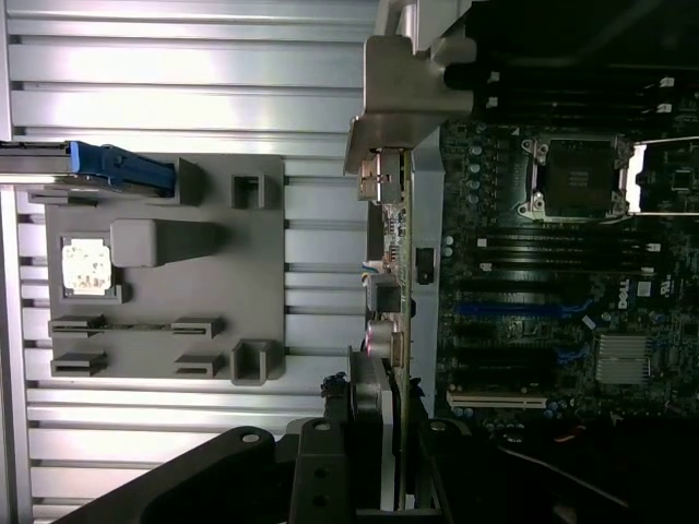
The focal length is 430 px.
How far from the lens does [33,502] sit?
0.428 m

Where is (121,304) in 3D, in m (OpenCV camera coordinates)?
(-0.210, 0.034, 0.396)

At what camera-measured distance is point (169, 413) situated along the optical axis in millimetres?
412

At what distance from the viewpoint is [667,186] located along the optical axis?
1.215ft

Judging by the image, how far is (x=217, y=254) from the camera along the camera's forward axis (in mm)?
393

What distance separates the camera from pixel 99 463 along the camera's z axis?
419 millimetres

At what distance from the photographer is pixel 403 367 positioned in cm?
12.8

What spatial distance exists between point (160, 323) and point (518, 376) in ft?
1.089

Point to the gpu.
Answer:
(401,273)

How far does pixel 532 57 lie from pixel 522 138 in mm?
64

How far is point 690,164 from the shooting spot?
14.48 inches

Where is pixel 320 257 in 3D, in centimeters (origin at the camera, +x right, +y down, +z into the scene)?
(-2.6, -1.0, 39.7)

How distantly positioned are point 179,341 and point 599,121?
42.0 cm

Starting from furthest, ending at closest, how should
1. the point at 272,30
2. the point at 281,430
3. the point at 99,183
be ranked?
1. the point at 281,430
2. the point at 272,30
3. the point at 99,183

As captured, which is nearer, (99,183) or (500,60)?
(99,183)

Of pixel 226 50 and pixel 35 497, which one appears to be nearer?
pixel 226 50

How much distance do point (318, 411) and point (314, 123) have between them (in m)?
0.267

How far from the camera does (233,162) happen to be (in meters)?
0.386
